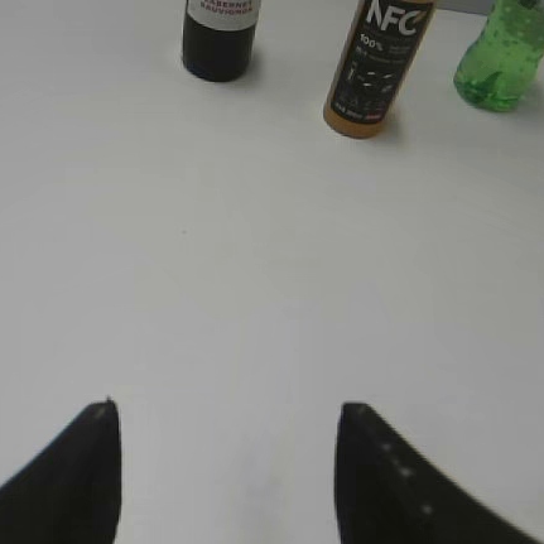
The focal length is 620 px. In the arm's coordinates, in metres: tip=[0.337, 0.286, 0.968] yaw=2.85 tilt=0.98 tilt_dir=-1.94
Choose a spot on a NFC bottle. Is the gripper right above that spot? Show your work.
NFC bottle: pixel (379, 63)
Spot straight below the gripper: below the picture
Error right in the picture ≈ 0.131 m
Error up in the picture ≈ 0.357 m
Picture right, in the arm's axes = (cos(yaw), sin(yaw)) = (cos(2.85), sin(2.85)) = (-0.958, 0.287)
Picture up, in the arm's axes = (-sin(yaw), cos(yaw)) = (-0.287, -0.958)
Move = error right · picture right + error up · picture up = 0.131 · (-0.958, 0.287) + 0.357 · (-0.287, -0.958) = (-0.228, -0.304) m
Target = tip + move = (0.337, 0.286) + (-0.228, -0.304) = (0.109, -0.018) m
Length of the move = √((-0.228)² + (-0.304)²) = 0.380 m
Lined up (within 0.02 m)? 0.380 ≥ 0.02, so no
